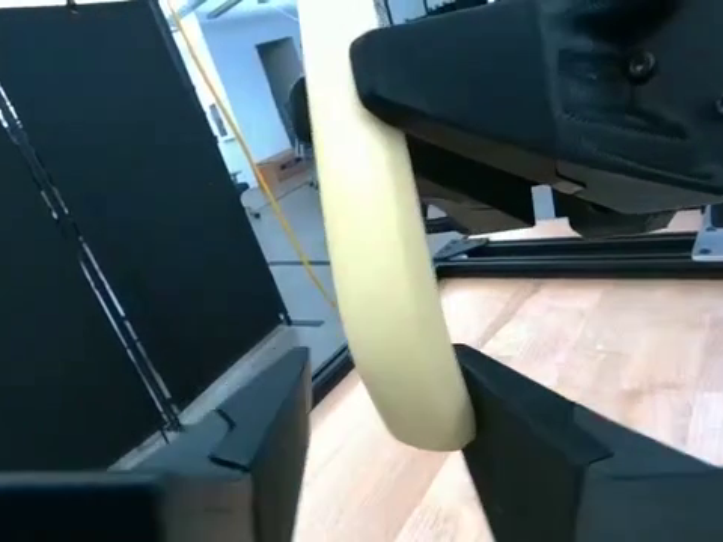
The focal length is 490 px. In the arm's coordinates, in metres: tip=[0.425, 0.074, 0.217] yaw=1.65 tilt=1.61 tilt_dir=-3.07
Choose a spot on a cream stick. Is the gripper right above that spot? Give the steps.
Cream stick: at (378, 258)
Spot straight below the gripper: below the picture
Offset right in the picture ≈ 0.006 m
Offset up in the picture ≈ -0.021 m, ignoring height (the point only appears above the landing spot because of the viewpoint)
Picture right, in the arm's axes = (cos(yaw), sin(yaw)) = (cos(1.65), sin(1.65)) = (-0.079, 0.997)
Picture up, in the arm's axes = (-sin(yaw), cos(yaw)) = (-0.997, -0.079)
Move = offset right · picture right + offset up · picture up = 0.006 · (-0.079, 0.997) + (-0.021) · (-0.997, -0.079) = (0.020, 0.008) m
Goal = tip + move = (0.425, 0.074) + (0.020, 0.008) = (0.445, 0.082) m
Length of the move = √(0.020² + 0.008²) = 0.022 m
Lined up (within 0.02 m)? 0.022 ≥ 0.02, so no
